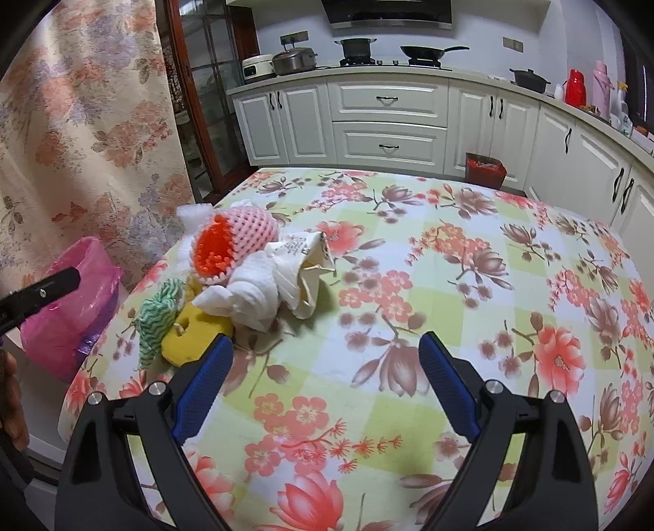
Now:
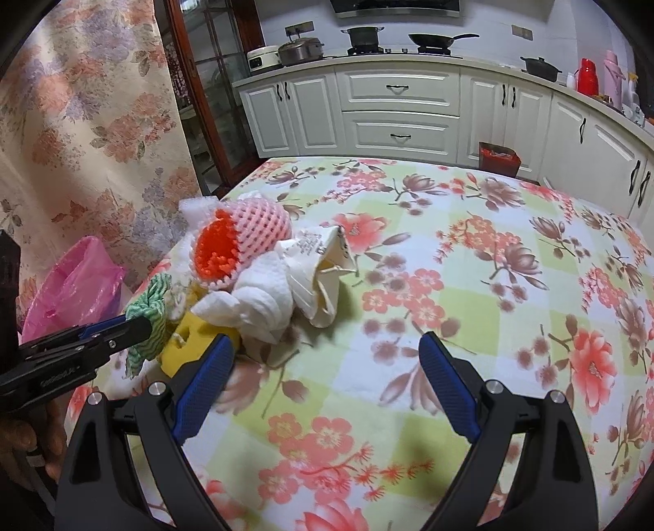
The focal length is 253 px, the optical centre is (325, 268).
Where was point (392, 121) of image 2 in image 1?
[381, 132]
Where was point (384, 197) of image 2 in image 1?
[363, 206]
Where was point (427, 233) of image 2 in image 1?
[401, 239]
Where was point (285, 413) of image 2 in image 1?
[269, 394]
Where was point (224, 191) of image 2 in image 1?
[216, 198]
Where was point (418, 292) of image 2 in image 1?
[388, 290]
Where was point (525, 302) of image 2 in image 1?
[489, 300]
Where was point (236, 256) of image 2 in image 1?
[231, 255]
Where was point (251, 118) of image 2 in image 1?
[243, 126]
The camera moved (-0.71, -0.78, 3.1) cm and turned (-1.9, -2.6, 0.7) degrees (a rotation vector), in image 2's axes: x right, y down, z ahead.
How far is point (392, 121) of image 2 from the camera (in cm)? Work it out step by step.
Same point in image 1: (381, 132)
Lens distortion: too large to triangulate
Depth ≈ 132.4 cm
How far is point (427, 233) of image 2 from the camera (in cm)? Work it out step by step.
Same point in image 1: (401, 239)
Lens distortion: too large to triangulate
Depth ≈ 25.2 cm
